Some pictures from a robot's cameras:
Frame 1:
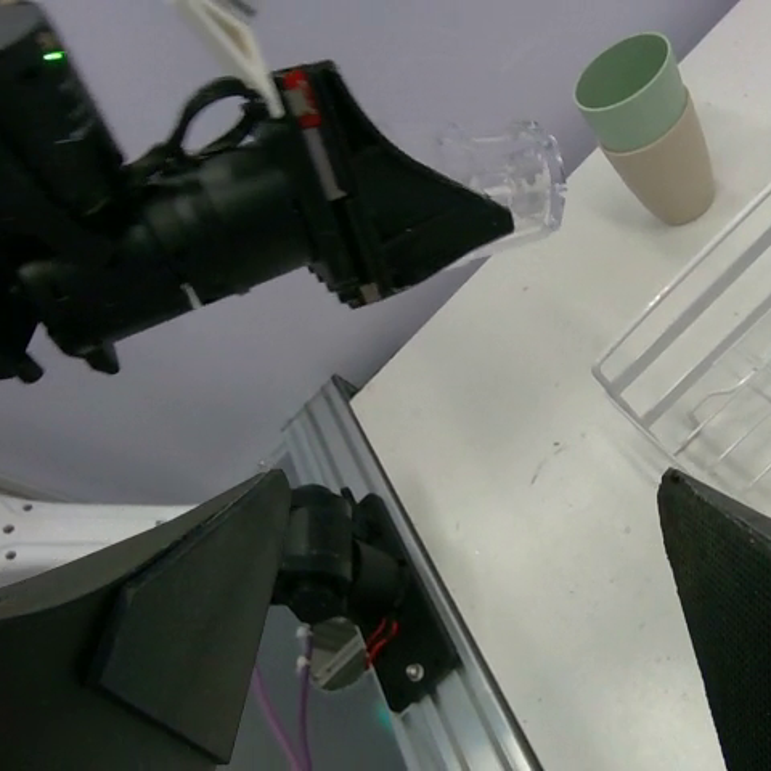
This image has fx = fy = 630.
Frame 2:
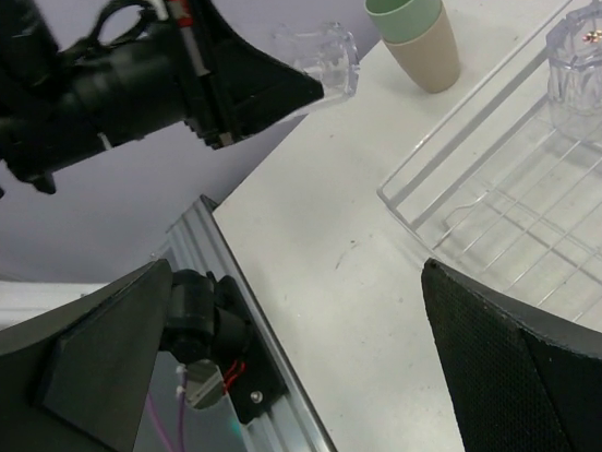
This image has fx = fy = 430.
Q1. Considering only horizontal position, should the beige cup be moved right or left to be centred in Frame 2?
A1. left

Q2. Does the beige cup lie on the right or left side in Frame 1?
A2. right

